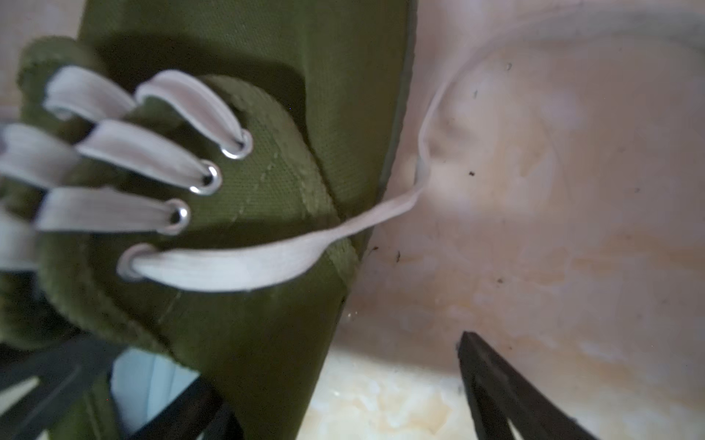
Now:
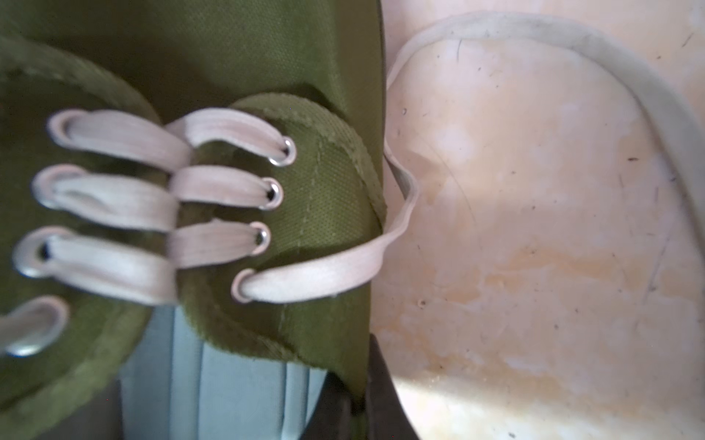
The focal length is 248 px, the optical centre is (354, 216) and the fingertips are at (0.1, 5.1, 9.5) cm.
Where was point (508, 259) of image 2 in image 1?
[600, 242]
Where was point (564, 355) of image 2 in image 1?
[643, 345]
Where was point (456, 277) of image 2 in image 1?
[540, 257]
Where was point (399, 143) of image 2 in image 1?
[497, 103]
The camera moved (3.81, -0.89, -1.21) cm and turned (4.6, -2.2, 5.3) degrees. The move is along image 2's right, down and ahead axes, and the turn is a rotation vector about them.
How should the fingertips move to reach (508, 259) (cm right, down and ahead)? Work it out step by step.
In image 1: (600, 242)
Lens distortion: small
Without the rotation = (600, 242) rotated by (-4.6, 2.2, -5.3) degrees = (624, 239)
Parallax in x = 624 - 508 = 116 px
Pixels from centre = 624 - 354 = 270 px
Depth = (focal length * move right - pixels from centre * move ahead) / parallax = (248 * 3.81 - 270 * (-1.21)) / 116 = (944.88 - (-326.7)) / 116 = 1271.58 / 116 = 11.0 cm
Right of the camera = (x - centre x) * depth / focal length = (508 - 354) * 11.0 / 248 = 6.8 cm
Down from the camera = (y - centre y) * depth / focal length = (259 - 216) * 11.0 / 248 = 1.9 cm
From the fingertips = (right, down, depth) - fingertips = (6.8, 1.9, 11.0) - (0.1, 5.1, 9.5) = (6.7, -3.2, 1.5) cm
Between the fingers? no
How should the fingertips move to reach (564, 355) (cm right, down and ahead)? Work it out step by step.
In image 1: (643, 345)
Lens distortion: small
Without the rotation = (643, 345) rotated by (-4.6, 2.2, -5.3) degrees = (693, 348)
Parallax in x = 693 - 564 = 129 px
Pixels from centre = 693 - 354 = 339 px
Depth = (focal length * move right - pixels from centre * move ahead) / parallax = (248 * 3.81 - 339 * (-1.21)) / 129 = (944.88 - (-410.19)) / 129 = 1355.07 / 129 = 10.5 cm
Right of the camera ~ 8.9 cm
Down from the camera ~ 5.5 cm
From the fingertips = (right, down, depth) - fingertips = (8.9, 5.5, 10.5) - (0.1, 5.1, 9.5) = (8.8, 0.4, 1.0) cm
Between the fingers? no
